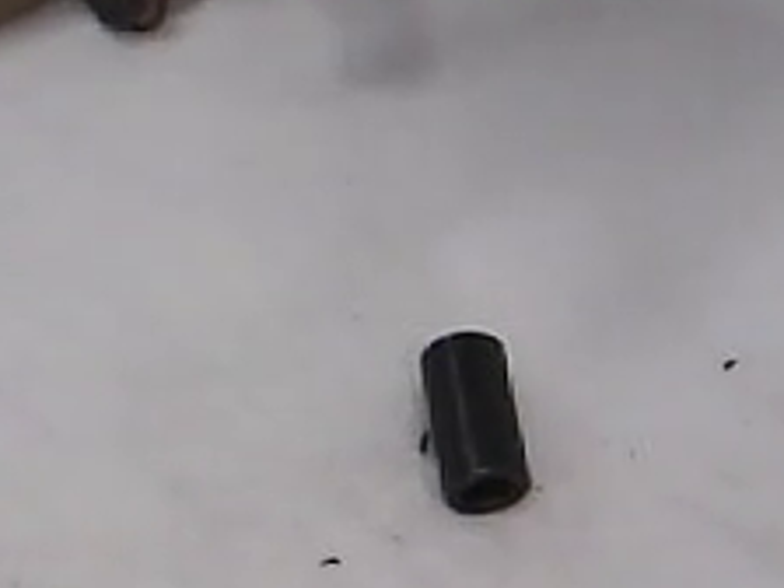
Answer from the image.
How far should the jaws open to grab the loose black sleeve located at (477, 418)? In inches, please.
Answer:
0.7 in
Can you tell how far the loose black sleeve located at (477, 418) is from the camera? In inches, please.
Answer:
13.4 in
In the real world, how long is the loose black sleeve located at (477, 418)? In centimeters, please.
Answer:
3.7 cm
